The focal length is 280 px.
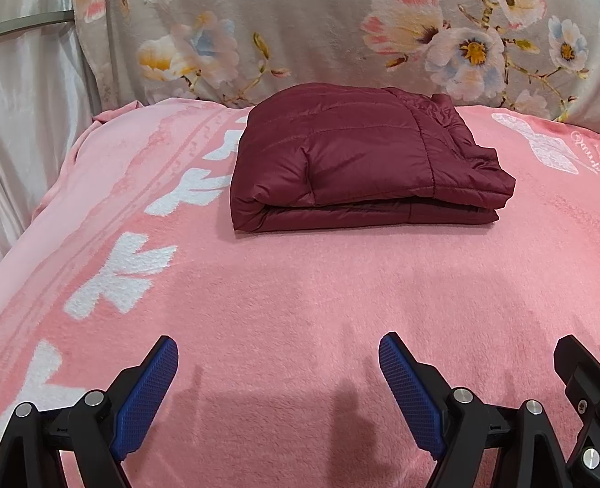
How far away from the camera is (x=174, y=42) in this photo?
0.497 m

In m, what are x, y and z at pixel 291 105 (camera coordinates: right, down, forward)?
(-0.008, -0.154, 0.288)

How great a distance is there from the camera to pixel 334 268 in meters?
0.199

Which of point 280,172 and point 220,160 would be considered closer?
point 280,172

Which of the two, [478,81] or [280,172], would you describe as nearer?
[280,172]

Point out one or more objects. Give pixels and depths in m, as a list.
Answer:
- dark red jacket [364,162]: 0.207 m
- flowered cushion [323,25]: 0.449 m

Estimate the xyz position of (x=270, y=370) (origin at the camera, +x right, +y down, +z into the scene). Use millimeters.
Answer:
(-15, 68, 142)

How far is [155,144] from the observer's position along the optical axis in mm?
436

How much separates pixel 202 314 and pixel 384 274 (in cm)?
12.7

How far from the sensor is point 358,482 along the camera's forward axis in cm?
9.0

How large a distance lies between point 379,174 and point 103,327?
0.787 ft

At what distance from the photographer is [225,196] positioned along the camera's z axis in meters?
0.311

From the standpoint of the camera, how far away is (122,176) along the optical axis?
39.0 cm

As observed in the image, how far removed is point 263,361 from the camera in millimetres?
147

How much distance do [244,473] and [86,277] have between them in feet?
0.755

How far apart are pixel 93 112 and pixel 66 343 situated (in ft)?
2.132

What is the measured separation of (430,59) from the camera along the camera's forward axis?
47.4 cm
